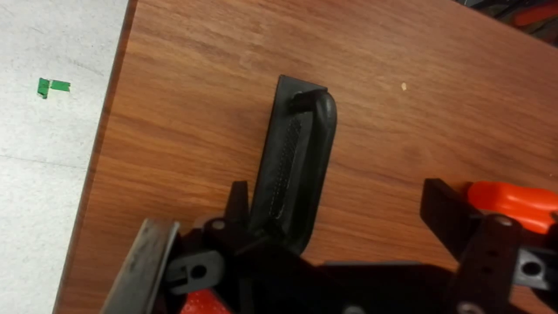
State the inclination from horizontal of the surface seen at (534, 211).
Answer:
About 20 deg
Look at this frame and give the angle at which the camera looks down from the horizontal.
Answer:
About 74 deg
